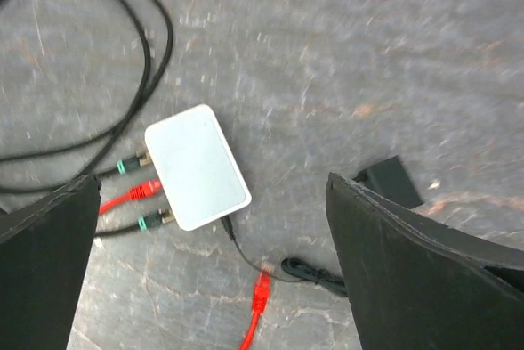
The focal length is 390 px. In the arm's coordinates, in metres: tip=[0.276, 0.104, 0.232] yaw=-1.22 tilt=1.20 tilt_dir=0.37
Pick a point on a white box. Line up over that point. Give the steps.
White box: pixel (198, 166)
Spot straight below the gripper: (227, 229)
Error right in the image ≈ -0.025 m
Error up in the image ≈ 0.056 m
Image right, in the arm's axes = (cos(yaw), sin(yaw)) = (cos(-1.22), sin(-1.22)) = (0.344, -0.939)
Image up, in the arm's axes = (-sin(yaw), cos(yaw)) = (0.939, 0.344)
Move = error right × image right + error up × image up = -0.025 × (0.344, -0.939) + 0.056 × (0.939, 0.344) = (0.044, 0.043) m
Target = tip + move = (0.276, 0.104) + (0.044, 0.043) = (0.320, 0.147) m
Length of the move = √(0.044² + 0.043²) = 0.062 m
Lined up already (within 0.02 m)? 0.062 ≥ 0.02, so no
